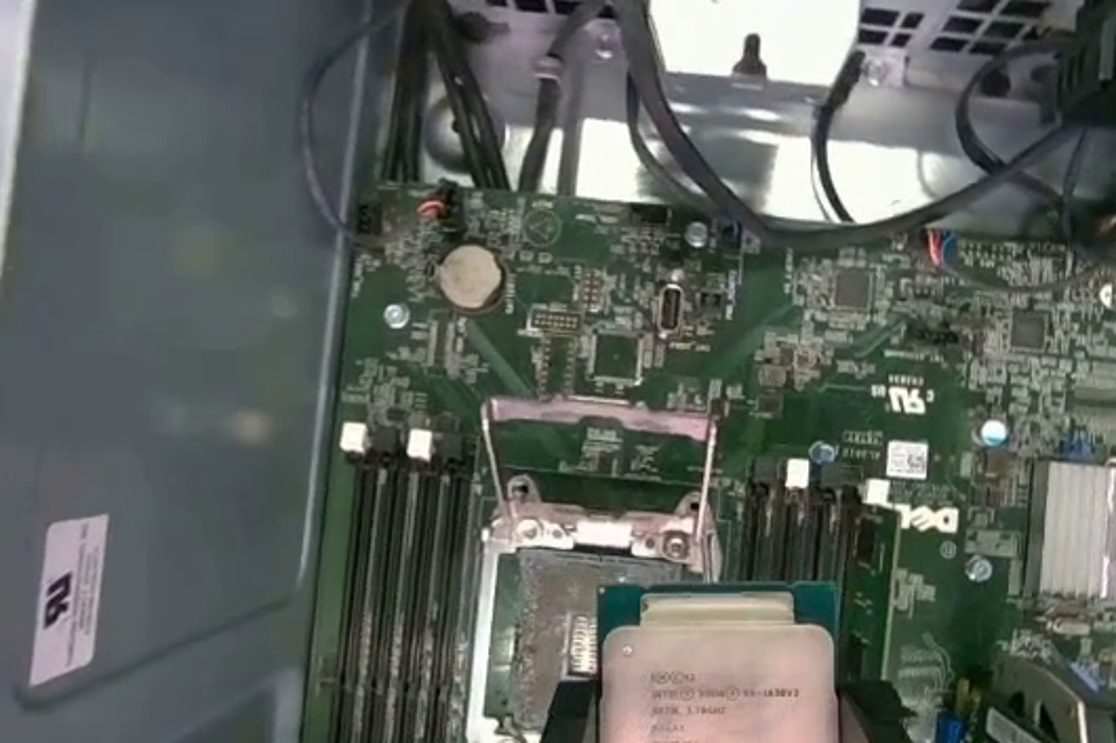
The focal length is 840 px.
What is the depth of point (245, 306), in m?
0.214
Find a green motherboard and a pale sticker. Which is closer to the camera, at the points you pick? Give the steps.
Green motherboard: pixel (895, 390), depth ≈ 26.9 cm
Pale sticker: pixel (72, 558), depth ≈ 15.9 cm
Depths: 15.9 < 26.9
Answer: pale sticker
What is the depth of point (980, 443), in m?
0.267
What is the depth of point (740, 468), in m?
0.268
